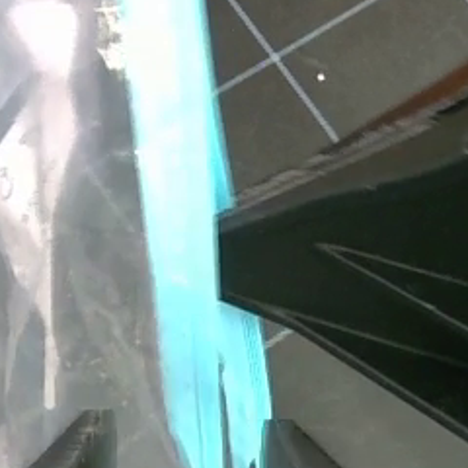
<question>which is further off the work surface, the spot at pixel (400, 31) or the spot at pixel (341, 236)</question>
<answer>The one that's higher is the spot at pixel (341, 236).</answer>
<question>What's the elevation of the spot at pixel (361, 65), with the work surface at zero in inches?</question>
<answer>The spot at pixel (361, 65) is 0.0 inches above the work surface.</answer>
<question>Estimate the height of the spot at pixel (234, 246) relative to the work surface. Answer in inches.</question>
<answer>The spot at pixel (234, 246) is 6.7 inches above the work surface.</answer>
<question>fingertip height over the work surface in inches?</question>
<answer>To bring its tips level with the work surface, the hand must descend 6.7 inches.</answer>
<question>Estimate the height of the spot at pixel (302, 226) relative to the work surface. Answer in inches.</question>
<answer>Relative to the work surface, the height of the spot at pixel (302, 226) is 7.3 inches.</answer>
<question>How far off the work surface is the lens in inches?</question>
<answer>The lens's height over the work surface is 12.5 inches.</answer>
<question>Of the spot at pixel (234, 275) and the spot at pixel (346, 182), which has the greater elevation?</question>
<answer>Of the spot at pixel (234, 275) and the spot at pixel (346, 182), the spot at pixel (346, 182) is higher.</answer>
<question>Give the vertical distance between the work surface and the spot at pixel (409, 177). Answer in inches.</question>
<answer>The spot at pixel (409, 177) is 8.2 inches above the work surface.</answer>
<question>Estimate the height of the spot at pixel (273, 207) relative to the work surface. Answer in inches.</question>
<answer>Measured up from the work surface, the spot at pixel (273, 207) is at 7.2 inches.</answer>
